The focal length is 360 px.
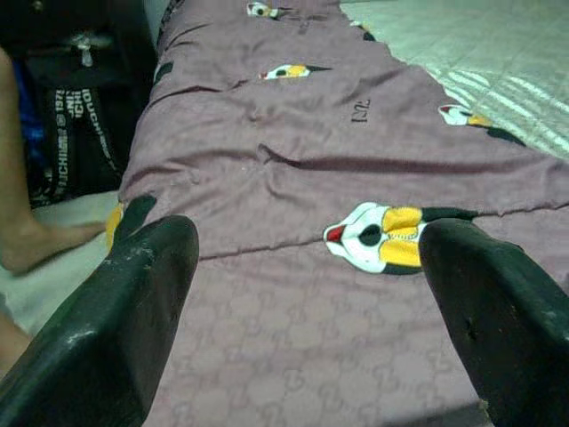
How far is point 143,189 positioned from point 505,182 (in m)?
0.416

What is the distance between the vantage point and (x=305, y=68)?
0.701 m

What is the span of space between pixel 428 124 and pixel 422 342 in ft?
1.194

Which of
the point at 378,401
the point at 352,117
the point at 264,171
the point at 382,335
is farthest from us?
the point at 352,117

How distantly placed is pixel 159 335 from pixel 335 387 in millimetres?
169

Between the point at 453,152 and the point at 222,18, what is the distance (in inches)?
31.72

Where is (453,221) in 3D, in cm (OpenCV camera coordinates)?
(4.6, 0.2, 9.9)

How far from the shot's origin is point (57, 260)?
91.8 centimetres

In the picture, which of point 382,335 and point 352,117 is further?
point 352,117

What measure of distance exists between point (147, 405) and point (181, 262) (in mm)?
32

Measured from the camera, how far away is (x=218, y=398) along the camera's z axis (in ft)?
0.735

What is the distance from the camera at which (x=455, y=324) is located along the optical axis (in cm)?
8.4

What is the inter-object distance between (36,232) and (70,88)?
39.5cm

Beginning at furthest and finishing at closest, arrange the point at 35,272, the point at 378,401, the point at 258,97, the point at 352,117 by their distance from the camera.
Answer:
1. the point at 35,272
2. the point at 258,97
3. the point at 352,117
4. the point at 378,401

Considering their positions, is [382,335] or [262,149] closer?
[382,335]

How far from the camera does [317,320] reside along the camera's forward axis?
26.3 centimetres

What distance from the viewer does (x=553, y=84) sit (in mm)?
663

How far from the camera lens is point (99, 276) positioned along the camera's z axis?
6.5 cm

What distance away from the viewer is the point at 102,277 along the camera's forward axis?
6.4 cm

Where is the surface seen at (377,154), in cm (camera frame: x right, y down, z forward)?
(11.0, -7.1, 43.6)

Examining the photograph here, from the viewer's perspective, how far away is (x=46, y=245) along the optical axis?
874 mm

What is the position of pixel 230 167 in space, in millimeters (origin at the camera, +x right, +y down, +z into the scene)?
(-67, -54, 433)
